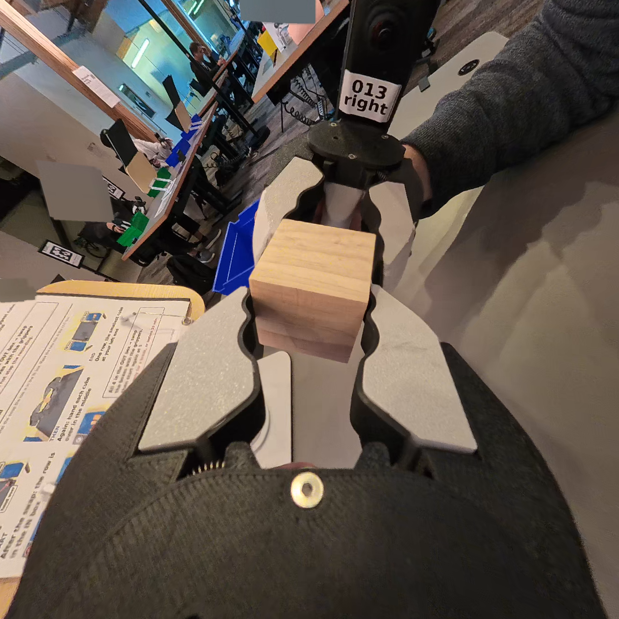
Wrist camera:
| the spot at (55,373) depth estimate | 303 mm |
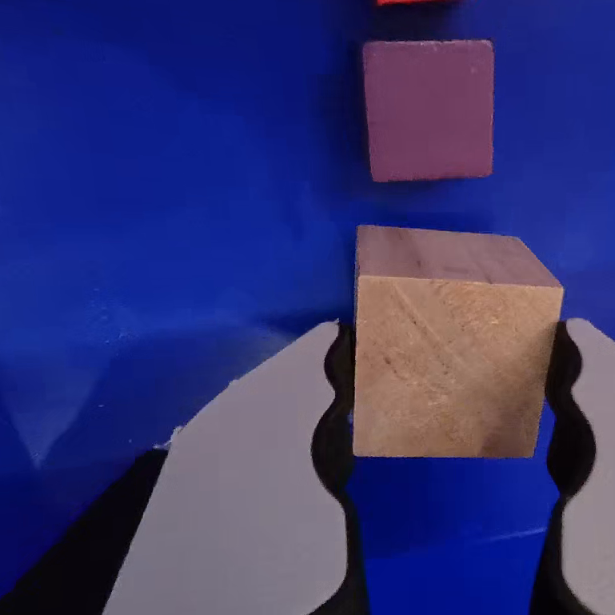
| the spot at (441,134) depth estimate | 129 mm |
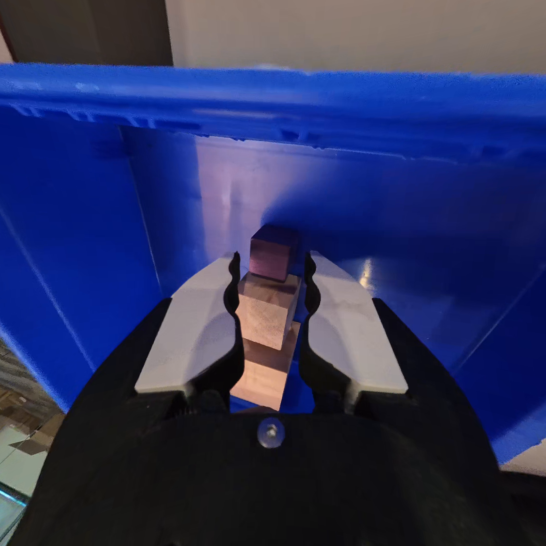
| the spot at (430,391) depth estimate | 60 mm |
